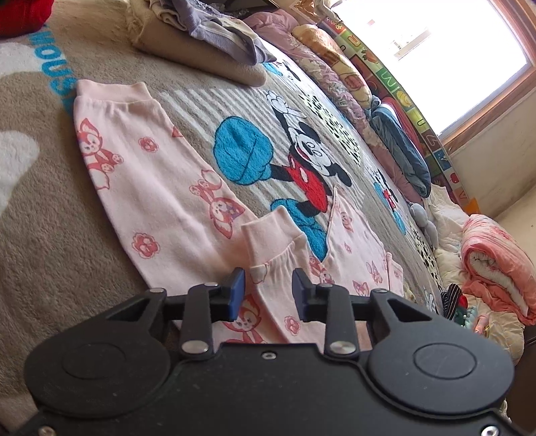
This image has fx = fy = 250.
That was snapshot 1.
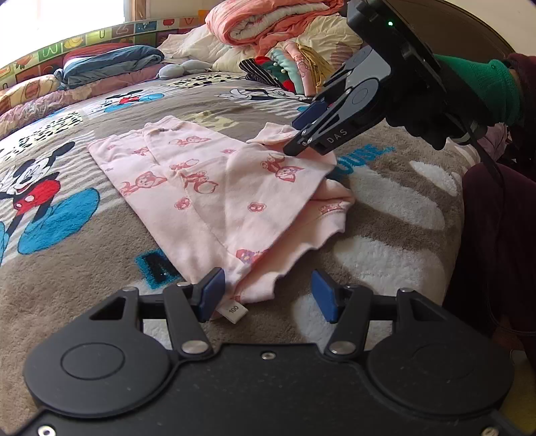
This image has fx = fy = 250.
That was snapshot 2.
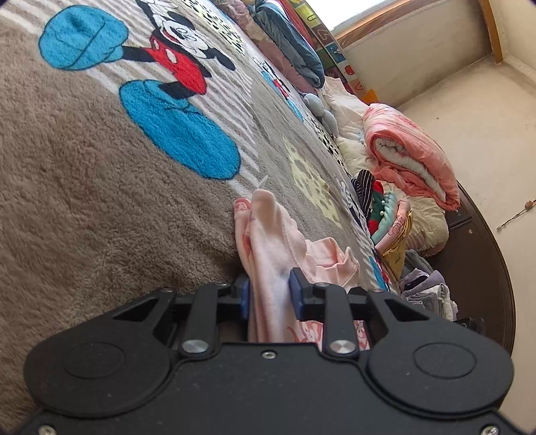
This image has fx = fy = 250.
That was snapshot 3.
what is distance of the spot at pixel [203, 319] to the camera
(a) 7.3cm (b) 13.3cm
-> (a)
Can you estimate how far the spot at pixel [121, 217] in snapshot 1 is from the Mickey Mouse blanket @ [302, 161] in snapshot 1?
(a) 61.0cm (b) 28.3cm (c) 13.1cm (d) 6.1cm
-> (b)
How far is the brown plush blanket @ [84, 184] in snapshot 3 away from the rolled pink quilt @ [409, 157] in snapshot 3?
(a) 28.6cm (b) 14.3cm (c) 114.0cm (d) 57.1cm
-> (c)
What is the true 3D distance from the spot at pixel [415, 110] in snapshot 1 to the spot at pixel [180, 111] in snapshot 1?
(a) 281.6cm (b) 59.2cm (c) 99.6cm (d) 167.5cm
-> (d)
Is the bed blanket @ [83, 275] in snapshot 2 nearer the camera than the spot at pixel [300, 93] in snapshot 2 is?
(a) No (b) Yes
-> (b)
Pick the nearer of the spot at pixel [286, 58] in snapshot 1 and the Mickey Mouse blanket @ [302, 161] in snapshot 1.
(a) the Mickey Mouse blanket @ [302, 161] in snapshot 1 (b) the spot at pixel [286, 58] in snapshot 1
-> (a)
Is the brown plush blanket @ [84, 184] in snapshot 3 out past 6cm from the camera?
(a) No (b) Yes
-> (b)
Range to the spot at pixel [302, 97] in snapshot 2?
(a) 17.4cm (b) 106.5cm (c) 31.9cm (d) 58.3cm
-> (d)
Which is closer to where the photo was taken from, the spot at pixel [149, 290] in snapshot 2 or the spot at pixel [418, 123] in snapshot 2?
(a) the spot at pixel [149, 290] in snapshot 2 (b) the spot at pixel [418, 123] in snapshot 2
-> (a)
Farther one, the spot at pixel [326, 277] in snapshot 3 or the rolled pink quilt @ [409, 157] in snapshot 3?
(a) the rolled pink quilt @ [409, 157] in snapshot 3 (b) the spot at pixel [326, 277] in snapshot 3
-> (a)
